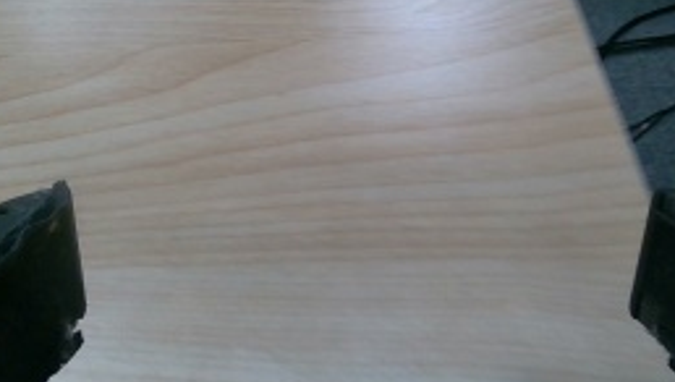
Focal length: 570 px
How far away from the viewer does the surface at (x=634, y=48) sit?
Measured from the camera, the surface at (x=634, y=48) is 113.9 cm away.
Is the surface at (x=296, y=265) or is the surface at (x=367, y=129) the farther one from the camera?
Of the surface at (x=296, y=265) and the surface at (x=367, y=129), the more distant from the viewpoint is the surface at (x=367, y=129).
How far away from the viewer does the surface at (x=79, y=32) sit?
The camera sees the surface at (x=79, y=32) at a depth of 19.9 cm.
Now find how far the surface at (x=296, y=265) is from the surface at (x=315, y=116).
The distance of the surface at (x=315, y=116) from the surface at (x=296, y=265) is about 5.0 cm.
Depth of the surface at (x=286, y=139) from the viewer?
The surface at (x=286, y=139) has a depth from the camera of 16.1 cm.
